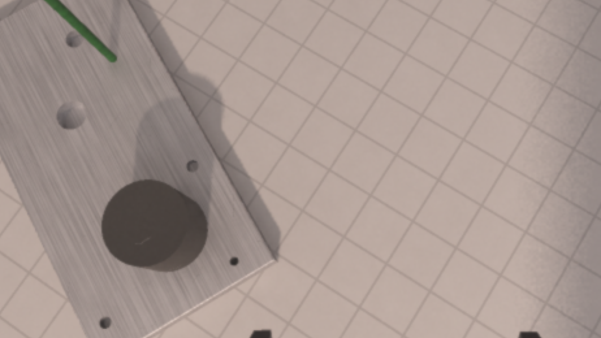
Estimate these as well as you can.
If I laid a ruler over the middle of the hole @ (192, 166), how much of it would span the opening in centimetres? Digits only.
0.6

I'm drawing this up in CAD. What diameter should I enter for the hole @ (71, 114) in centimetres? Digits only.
1.4

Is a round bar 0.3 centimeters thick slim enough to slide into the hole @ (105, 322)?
Yes.

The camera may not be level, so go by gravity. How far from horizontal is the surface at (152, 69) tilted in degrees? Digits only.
0

